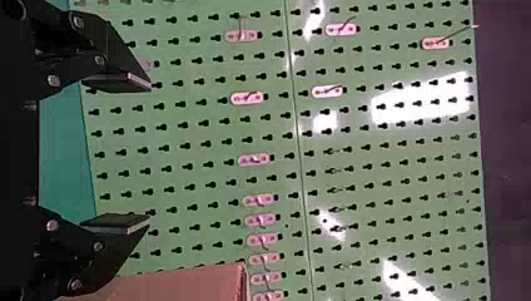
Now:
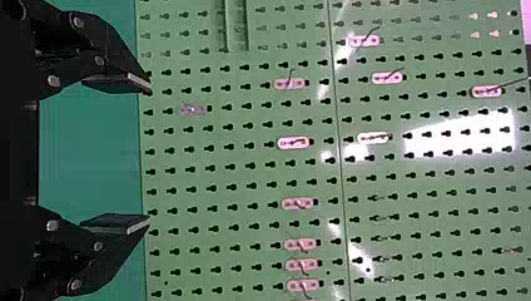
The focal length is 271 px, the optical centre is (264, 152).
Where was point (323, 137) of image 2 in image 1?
[278, 91]
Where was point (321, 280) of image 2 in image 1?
[279, 233]
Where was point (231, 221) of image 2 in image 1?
[186, 181]
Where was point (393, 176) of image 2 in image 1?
[348, 129]
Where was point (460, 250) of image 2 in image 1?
[409, 197]
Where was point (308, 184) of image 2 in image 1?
[264, 140]
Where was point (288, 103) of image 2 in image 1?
[241, 57]
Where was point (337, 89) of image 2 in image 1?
[291, 42]
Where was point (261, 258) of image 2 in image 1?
[219, 216]
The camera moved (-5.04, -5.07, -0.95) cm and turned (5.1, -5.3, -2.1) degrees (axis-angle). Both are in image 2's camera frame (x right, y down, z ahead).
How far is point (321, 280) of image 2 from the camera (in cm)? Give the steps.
In image 1: (279, 233)
Lens distortion: small
Corrected for the turn = (279, 233) rotated by (-5.1, 5.3, 2.1) degrees = (302, 262)
Shift in x = 302 - 321 = -19 px
Pixels from centre = 302 - 264 = 38 px
Depth = (focal length · move right - pixels from centre · move ahead) / shift = (271 · (-5.04) - 38 · (-0.95)) / (-19) = (-1365.84 - (-36.1)) / (-19) = -1329.74 / (-19) = 70.0 cm
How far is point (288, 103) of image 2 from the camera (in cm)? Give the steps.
In image 1: (241, 57)
Lens distortion: small
Corrected for the turn = (241, 57) rotated by (-5.1, 5.3, 2.1) degrees = (269, 83)
Shift in y = 83 - 103 = -20 px
Pixels from centre = 83 - 152 = -69 px
Depth = (focal length · move down - pixels from centre · move ahead) / shift = (271 · (-5.07) - (-69) · (-0.95)) / (-20) = (-1373.97 - 65.55) / (-20) = -1439.52 / (-20) = 72.0 cm
